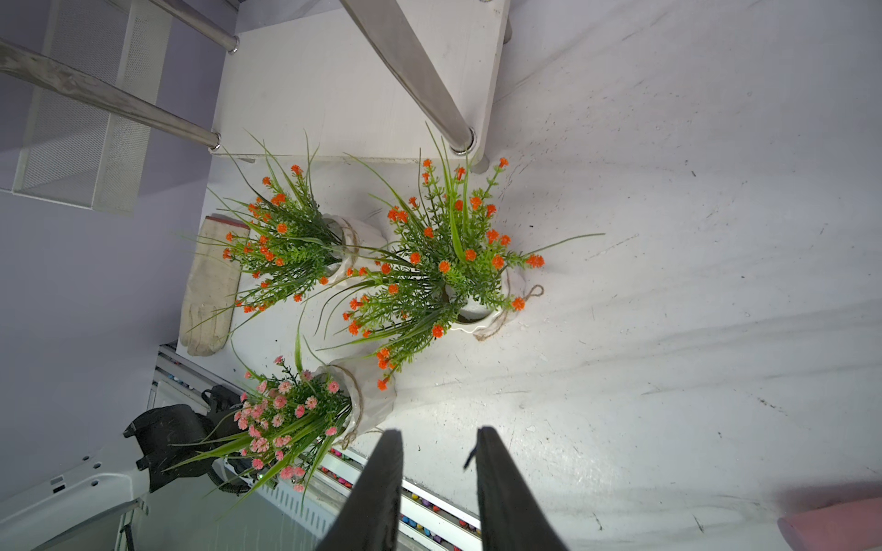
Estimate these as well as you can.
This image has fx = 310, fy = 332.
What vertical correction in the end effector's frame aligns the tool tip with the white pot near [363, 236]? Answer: 5.1 centimeters down
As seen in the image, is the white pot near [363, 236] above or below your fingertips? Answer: above
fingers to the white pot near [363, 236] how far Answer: 32.1 centimeters
